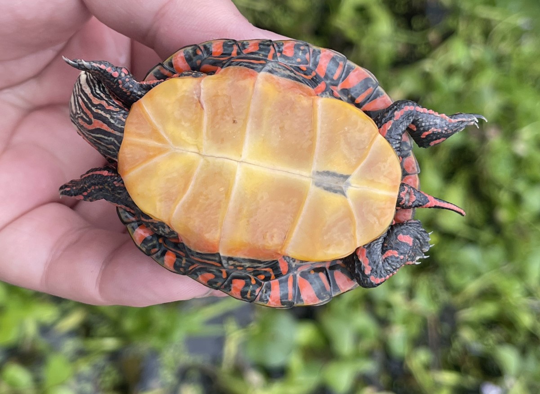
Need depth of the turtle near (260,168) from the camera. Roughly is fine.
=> ~15 centimetres.
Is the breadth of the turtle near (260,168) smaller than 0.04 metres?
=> No.
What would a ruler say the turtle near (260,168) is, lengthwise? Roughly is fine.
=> ~11 centimetres.
